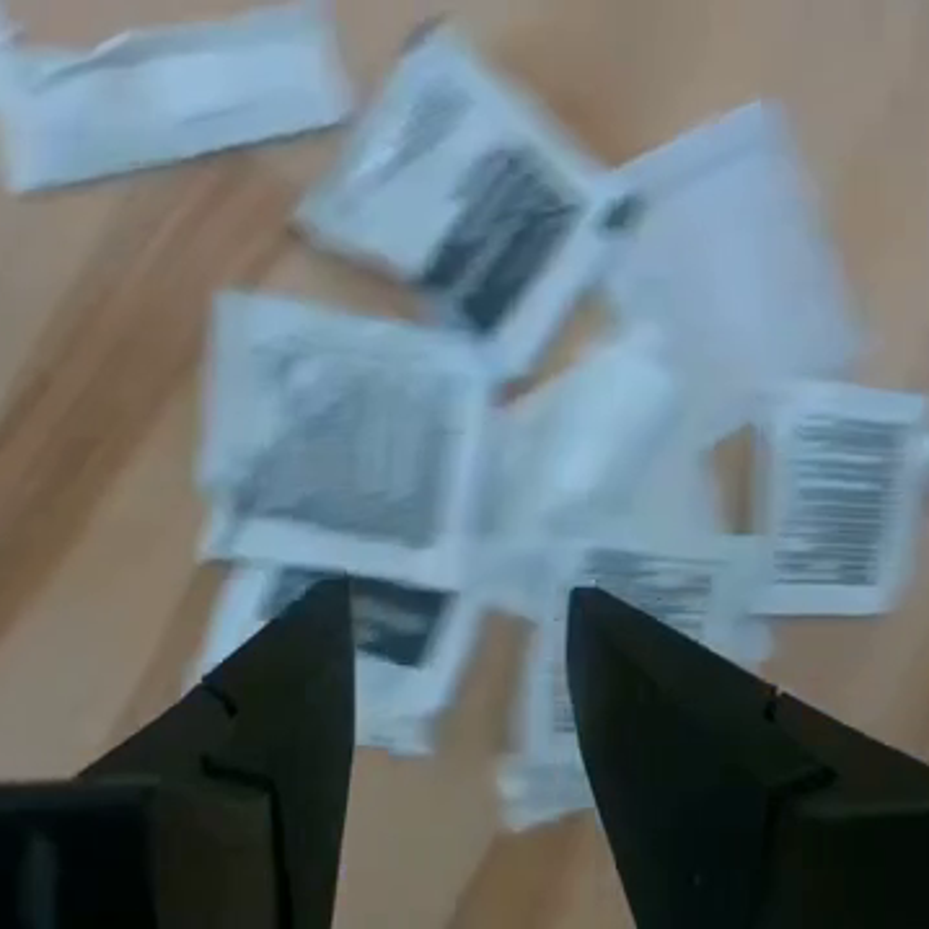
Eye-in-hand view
(1) To list the little white strip packet at column 844, row 430 ahead of the white printed packet at column 467, row 197 when naming things across the image from one edge to the other, which edge, right or left, do you begin at?
Solution: right
(2) To give the white printed packet at column 467, row 197 more sideways clearance from the little white strip packet at column 844, row 430, which way should the white printed packet at column 467, row 197 be slid in the image, right or left?
Solution: left
(3) Which half of the photo would you search to find the narrow white strip packet at column 725, row 283, right or left?
Solution: right
(4) With a gradient filter shading the upper part of the frame, which of the white printed packet at column 467, row 197 or the little white strip packet at column 844, row 430 receives heavier shading?
Solution: the white printed packet
(5) If one arm comes in from the left edge of the photo and another from the right, which arm is nearer to the narrow white strip packet at column 725, row 283, right or left?
Solution: right
